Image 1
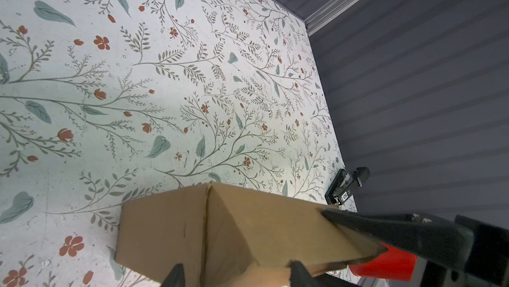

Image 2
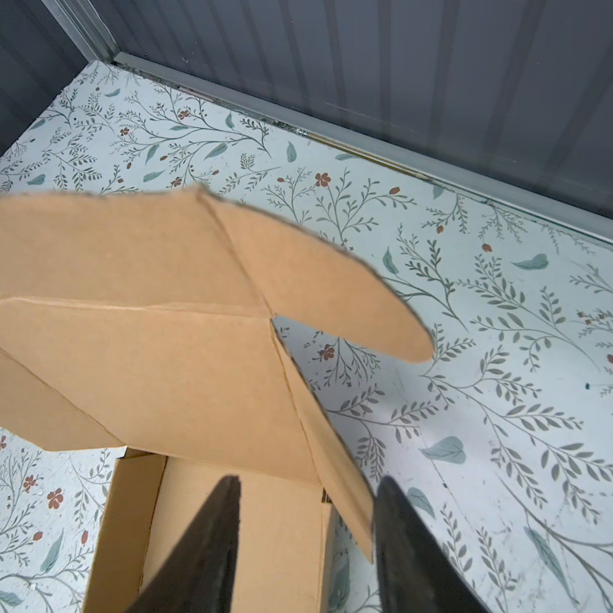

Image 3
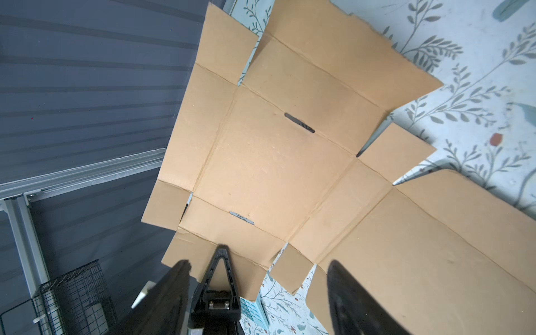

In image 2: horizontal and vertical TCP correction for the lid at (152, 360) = 2.6 in left, 0.1 in up
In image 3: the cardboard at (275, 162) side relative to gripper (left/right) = Right
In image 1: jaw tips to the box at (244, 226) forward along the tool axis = 0.3 in
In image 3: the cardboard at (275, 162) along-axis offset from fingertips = 6.1 in
